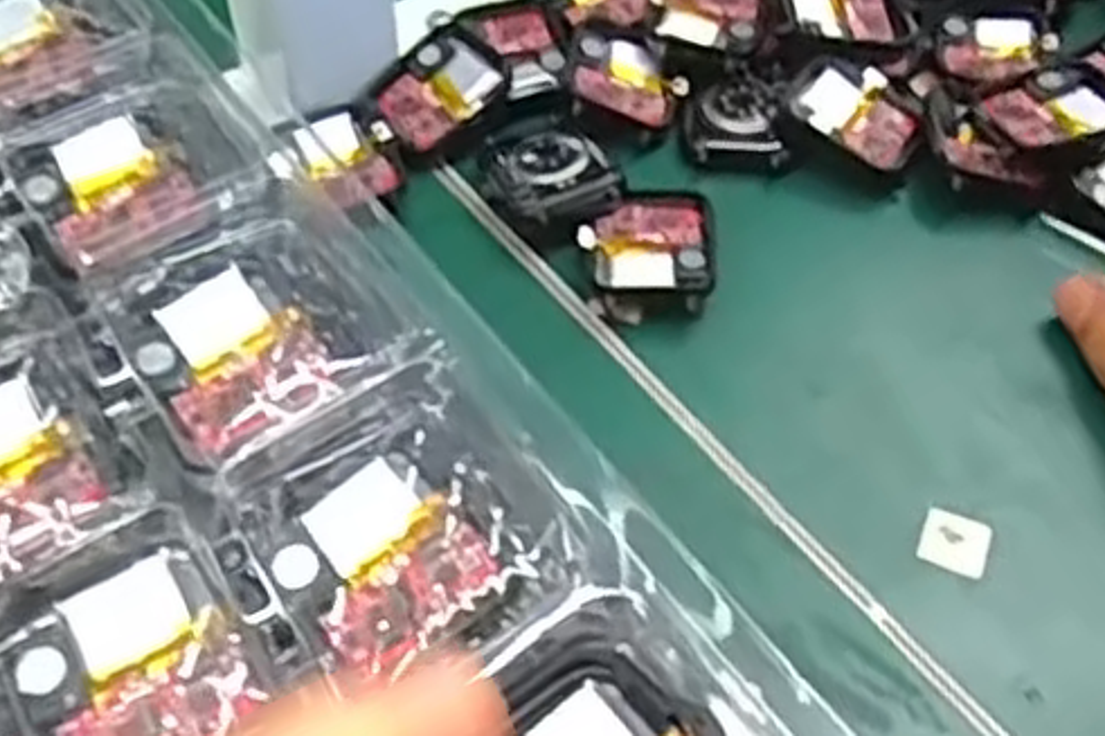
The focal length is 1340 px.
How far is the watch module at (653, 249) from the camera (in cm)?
38.9
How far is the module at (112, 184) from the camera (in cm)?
29.1
